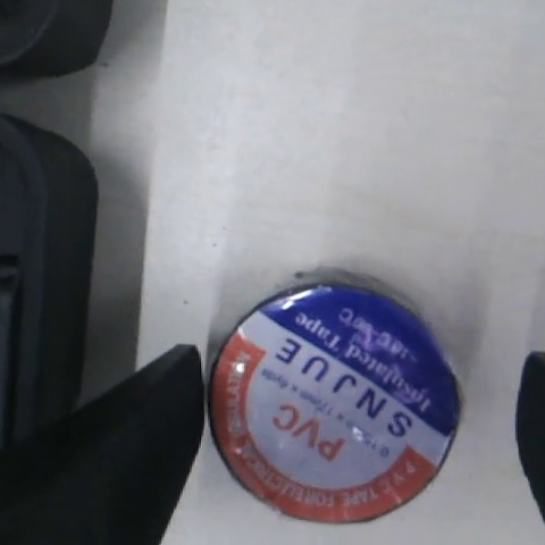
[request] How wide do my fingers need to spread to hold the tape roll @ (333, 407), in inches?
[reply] 2.0 inches
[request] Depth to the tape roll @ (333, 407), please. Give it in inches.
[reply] 4.6 inches
